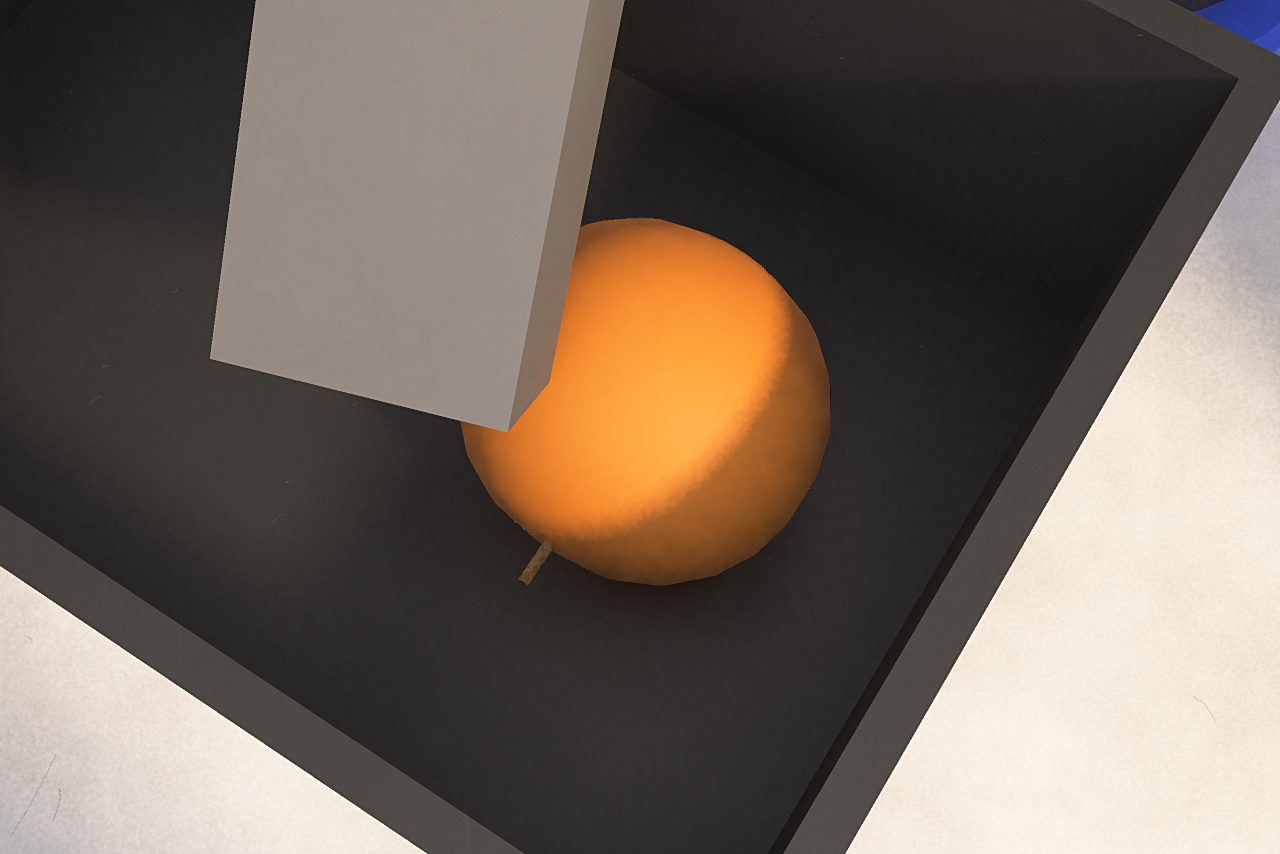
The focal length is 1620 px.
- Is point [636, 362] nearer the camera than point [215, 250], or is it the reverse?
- point [636, 362]
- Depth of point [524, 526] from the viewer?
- 34.7 cm
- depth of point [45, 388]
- 40.3 cm
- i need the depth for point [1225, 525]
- 39.2 cm
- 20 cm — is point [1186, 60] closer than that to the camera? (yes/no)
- no
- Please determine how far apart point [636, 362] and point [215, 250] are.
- 15.0 cm
